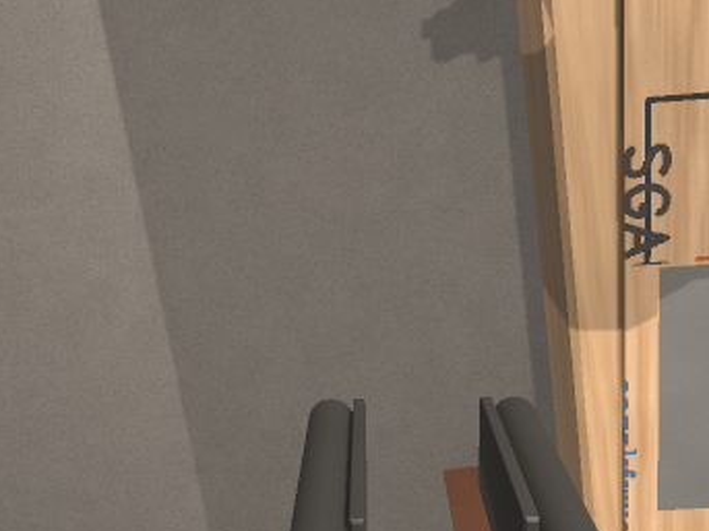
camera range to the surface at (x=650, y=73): 13.4 cm
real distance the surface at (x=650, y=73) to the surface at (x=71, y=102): 95.2 cm
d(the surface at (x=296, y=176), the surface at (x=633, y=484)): 79.4 cm
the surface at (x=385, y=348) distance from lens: 100.7 cm
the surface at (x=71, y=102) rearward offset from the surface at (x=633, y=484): 71.6 cm
